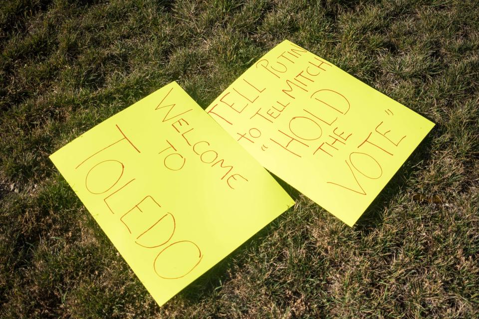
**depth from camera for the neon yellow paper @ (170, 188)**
Around 1.79 m.

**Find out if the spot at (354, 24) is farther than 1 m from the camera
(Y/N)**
Y.

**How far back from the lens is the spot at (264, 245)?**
Around 1.72 m.

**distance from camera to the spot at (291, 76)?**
Around 2.05 m.

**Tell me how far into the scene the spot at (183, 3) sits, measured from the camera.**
Around 2.32 m.

